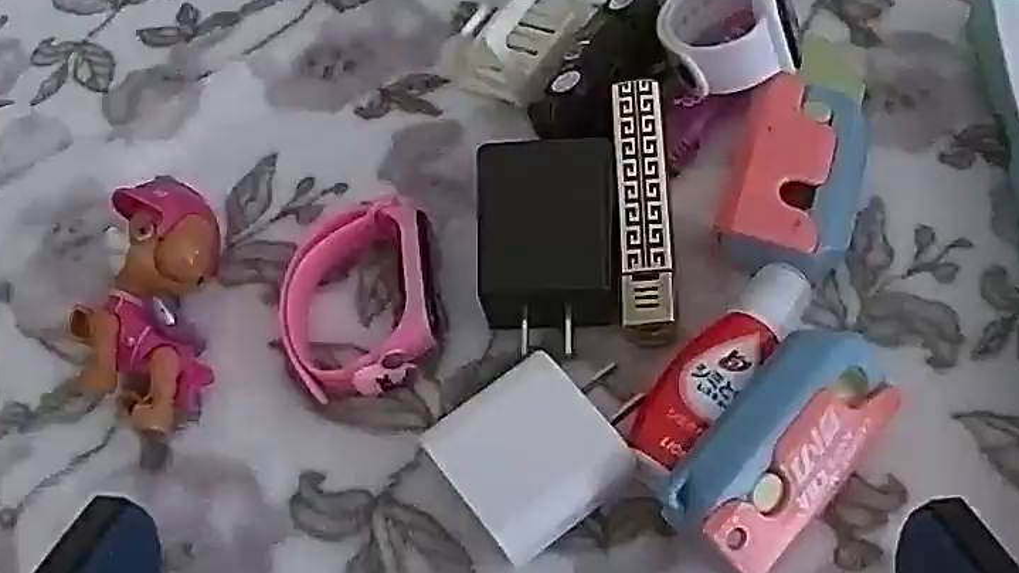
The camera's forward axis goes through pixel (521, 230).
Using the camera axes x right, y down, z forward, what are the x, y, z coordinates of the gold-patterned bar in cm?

[3.6, -1.5, 25.7]

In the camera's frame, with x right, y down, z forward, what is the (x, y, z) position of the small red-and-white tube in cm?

[5.4, 3.2, 23.2]

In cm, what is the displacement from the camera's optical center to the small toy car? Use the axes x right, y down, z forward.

[-0.3, -8.0, 29.7]

